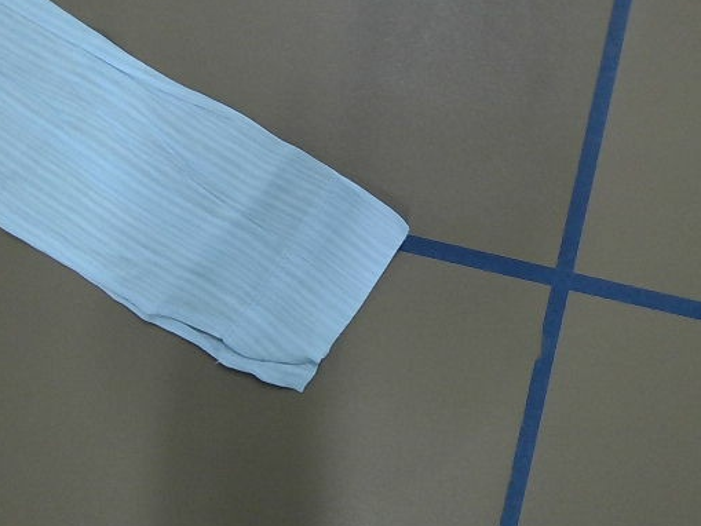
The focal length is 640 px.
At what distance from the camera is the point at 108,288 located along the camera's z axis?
13.88 inches

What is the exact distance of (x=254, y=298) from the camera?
0.35 m

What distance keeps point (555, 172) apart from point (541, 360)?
0.340 ft

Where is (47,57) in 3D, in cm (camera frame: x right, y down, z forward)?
(-16.8, -11.4, 35.5)

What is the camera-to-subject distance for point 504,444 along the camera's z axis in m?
0.35

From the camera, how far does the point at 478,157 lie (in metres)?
0.35

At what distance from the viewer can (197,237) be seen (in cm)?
35.1

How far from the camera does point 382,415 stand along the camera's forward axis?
1.145ft

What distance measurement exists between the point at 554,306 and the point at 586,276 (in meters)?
0.02

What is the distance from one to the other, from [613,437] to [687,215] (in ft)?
0.42

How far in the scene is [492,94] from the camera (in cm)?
35.0

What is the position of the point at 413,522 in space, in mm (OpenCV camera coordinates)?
(34, 140, 347)

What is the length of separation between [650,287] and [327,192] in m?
0.19

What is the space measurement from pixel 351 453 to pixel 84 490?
0.477 feet

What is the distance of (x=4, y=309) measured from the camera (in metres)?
0.35

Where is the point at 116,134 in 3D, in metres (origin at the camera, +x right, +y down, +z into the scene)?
(-0.129, -0.071, 0.354)

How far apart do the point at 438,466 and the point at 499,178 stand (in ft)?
0.53

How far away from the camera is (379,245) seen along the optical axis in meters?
0.35
